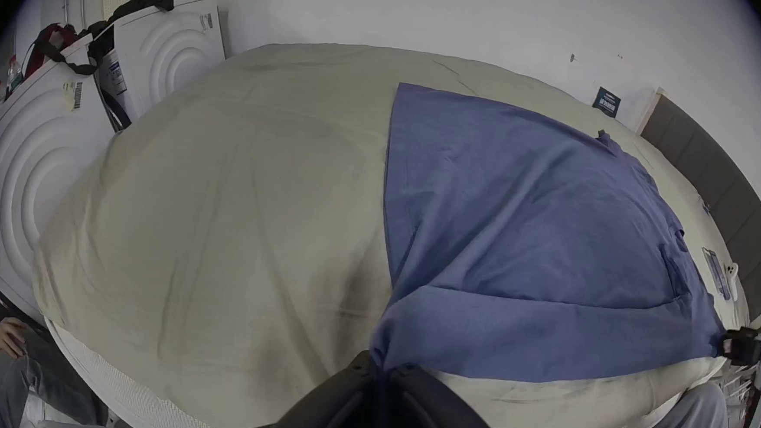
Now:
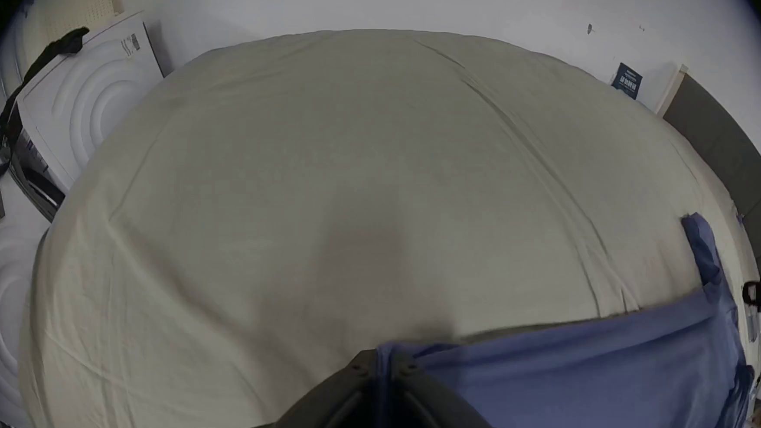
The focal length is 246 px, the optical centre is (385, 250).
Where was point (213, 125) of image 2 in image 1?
[313, 78]
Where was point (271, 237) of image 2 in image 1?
[367, 111]
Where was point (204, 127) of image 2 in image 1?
[306, 78]
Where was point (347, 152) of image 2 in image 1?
[399, 95]
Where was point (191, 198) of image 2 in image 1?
[314, 99]
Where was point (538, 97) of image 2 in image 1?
[508, 94]
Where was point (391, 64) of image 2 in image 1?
[418, 69]
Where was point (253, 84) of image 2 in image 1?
[331, 66]
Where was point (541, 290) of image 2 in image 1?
[487, 141]
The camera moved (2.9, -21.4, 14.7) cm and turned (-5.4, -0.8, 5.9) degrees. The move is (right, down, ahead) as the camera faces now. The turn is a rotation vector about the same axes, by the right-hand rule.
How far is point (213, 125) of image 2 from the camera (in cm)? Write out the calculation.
Same point in image 1: (313, 78)
Lens distortion: too large to triangulate
Depth ≈ 21.8 cm
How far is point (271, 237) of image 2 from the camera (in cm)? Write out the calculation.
Same point in image 1: (367, 111)
Lens distortion: too large to triangulate
Depth ≈ 14.4 cm
